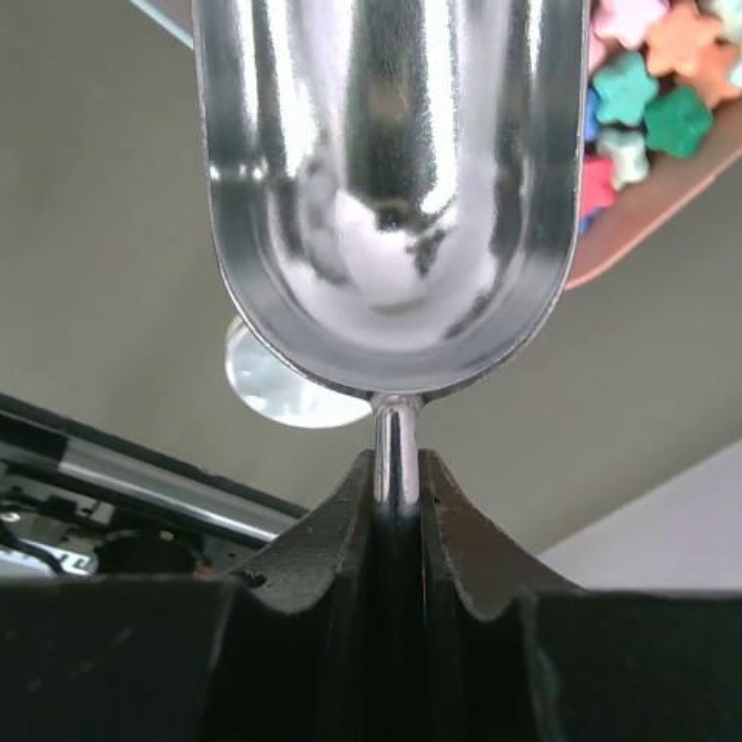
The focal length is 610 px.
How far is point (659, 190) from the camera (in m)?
0.221
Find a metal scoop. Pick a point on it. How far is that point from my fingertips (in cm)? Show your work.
Where the fingertips would meet: pixel (400, 458), depth ≈ 14.9 cm
Metal scoop: pixel (393, 139), depth ≈ 9.5 cm
Ahead = object depth − fingertip depth = 9.5 − 14.9 = -5.4 cm
Right of the fingertips ≈ 0.0 cm
Down from the fingertips ≈ -5.7 cm
Total distance = √(ahead² + right² + down²) = √((-5.4)² + 0.0² + (-5.7)²) = 7.9 cm
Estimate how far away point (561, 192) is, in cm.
10.5
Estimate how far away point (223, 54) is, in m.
0.091
